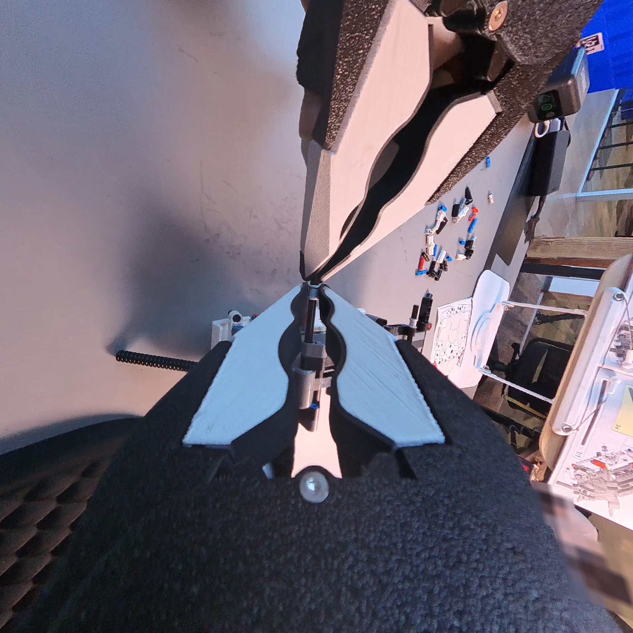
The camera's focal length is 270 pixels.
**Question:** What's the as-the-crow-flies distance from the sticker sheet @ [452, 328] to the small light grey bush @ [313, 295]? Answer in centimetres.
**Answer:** around 37.3 cm

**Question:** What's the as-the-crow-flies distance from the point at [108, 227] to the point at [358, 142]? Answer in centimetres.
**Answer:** around 14.4 cm

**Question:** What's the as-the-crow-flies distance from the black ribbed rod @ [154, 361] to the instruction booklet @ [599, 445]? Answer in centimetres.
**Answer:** around 53.9 cm

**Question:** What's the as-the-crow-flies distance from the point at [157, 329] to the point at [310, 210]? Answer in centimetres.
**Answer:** around 13.3 cm

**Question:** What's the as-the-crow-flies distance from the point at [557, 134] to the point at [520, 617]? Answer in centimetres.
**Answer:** around 65.5 cm

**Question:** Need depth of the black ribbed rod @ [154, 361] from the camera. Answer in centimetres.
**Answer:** around 16.4 cm

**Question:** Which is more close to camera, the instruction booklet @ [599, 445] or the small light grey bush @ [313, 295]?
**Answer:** the small light grey bush

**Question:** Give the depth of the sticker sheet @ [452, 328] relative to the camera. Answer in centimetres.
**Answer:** around 43.7 cm

